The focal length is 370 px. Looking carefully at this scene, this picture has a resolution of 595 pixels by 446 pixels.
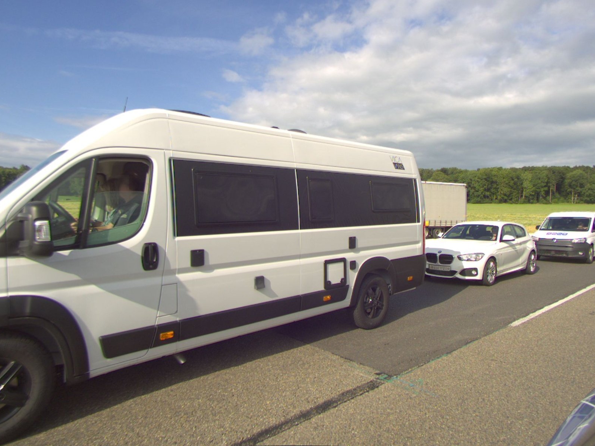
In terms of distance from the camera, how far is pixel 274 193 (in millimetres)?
3919

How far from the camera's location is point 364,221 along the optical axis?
4.81 meters

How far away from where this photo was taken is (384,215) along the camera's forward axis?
507 centimetres

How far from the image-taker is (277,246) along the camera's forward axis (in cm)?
389

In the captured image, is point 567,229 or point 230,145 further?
point 567,229

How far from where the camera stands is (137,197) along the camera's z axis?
2999 mm

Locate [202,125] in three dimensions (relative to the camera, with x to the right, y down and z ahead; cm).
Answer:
(-89, -88, 346)

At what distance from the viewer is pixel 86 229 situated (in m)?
2.96

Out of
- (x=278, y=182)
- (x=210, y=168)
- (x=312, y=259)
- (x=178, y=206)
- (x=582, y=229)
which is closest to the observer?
(x=178, y=206)

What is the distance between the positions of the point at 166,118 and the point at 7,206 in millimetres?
1346

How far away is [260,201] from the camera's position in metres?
4.06

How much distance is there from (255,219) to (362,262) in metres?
1.71

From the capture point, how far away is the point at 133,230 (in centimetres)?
299

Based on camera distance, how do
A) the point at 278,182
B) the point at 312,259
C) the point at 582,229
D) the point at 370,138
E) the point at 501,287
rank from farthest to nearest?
1. the point at 582,229
2. the point at 501,287
3. the point at 370,138
4. the point at 312,259
5. the point at 278,182

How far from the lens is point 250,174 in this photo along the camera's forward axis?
12.2 feet

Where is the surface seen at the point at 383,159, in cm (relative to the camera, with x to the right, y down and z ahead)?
(122, -86, 522)

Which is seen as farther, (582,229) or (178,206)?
(582,229)

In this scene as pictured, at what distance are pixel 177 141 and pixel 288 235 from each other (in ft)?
4.80

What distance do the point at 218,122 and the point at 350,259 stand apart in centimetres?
225

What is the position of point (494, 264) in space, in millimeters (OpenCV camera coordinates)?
(4397, 903, 8275)

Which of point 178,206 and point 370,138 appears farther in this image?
point 370,138

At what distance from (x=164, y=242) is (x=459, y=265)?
693cm

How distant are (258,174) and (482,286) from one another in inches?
251
